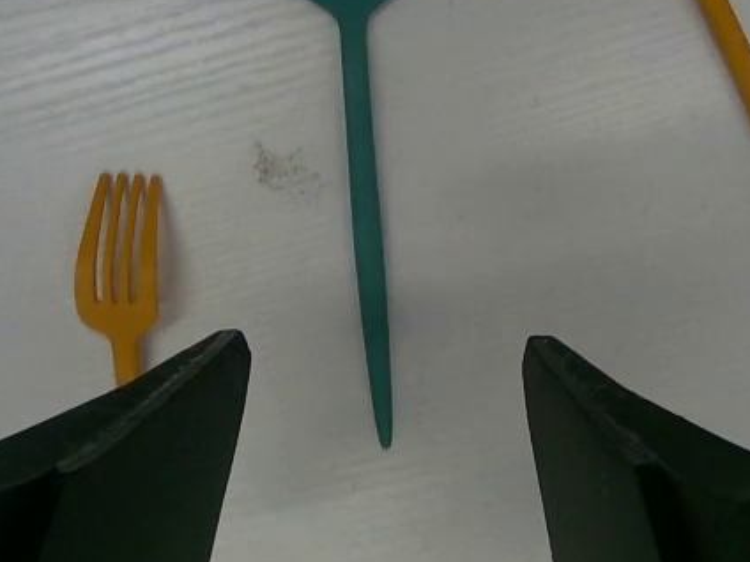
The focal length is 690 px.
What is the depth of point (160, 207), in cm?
20.0
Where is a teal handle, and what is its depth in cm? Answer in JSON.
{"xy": [356, 55], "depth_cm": 19.3}
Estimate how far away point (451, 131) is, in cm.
20.2
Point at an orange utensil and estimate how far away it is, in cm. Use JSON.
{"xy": [121, 311], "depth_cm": 19.4}
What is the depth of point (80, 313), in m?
0.19
